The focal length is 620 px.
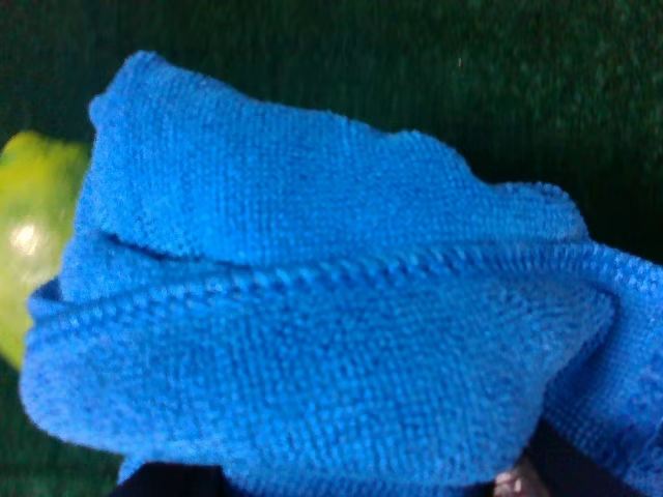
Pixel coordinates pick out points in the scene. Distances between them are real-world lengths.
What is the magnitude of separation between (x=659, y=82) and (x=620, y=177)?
34mm

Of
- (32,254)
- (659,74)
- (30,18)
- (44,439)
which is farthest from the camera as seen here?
(44,439)

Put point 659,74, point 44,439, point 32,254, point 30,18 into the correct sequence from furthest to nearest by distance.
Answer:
point 44,439 → point 30,18 → point 659,74 → point 32,254

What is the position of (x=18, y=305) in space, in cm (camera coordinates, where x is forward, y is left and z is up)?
(18.3, 9.0, -1.6)

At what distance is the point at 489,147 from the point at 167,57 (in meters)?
0.121

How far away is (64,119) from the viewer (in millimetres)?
238

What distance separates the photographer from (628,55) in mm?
212

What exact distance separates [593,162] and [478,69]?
5.1 centimetres

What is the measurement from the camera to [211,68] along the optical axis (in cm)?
22.9

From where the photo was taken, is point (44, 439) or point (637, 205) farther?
point (44, 439)

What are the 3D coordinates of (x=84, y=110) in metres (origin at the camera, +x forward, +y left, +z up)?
(0.237, 0.092, 0.053)

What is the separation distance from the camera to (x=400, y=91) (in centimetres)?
22.2

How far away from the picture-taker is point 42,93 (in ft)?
0.780

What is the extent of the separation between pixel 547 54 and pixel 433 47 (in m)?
0.038

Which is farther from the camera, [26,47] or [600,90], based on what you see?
[26,47]

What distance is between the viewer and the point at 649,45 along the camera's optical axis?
21.1 centimetres

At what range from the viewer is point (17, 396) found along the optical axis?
0.840 feet

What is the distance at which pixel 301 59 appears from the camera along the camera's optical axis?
225 millimetres

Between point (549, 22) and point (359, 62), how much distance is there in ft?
0.214

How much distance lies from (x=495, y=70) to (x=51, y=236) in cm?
15.3

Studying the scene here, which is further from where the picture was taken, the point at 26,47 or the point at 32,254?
the point at 26,47

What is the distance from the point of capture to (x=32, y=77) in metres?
0.237

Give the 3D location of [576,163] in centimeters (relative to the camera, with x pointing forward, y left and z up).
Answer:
(21.8, -8.6, 3.1)
